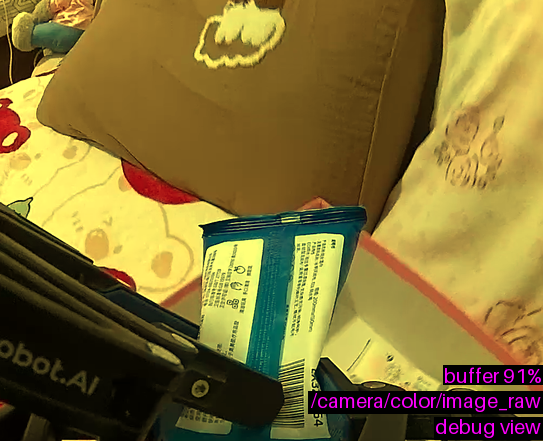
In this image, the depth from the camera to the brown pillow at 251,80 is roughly 15.9 in.
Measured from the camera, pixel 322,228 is 6.1 in away.
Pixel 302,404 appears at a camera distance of 4.5 in.
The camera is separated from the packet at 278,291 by 5.6 in.
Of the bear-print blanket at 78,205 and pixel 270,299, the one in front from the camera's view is pixel 270,299.
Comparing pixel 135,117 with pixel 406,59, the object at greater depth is pixel 135,117.
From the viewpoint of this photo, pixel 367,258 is 13.3 in away.
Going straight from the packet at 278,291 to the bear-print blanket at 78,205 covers 17.5 in.
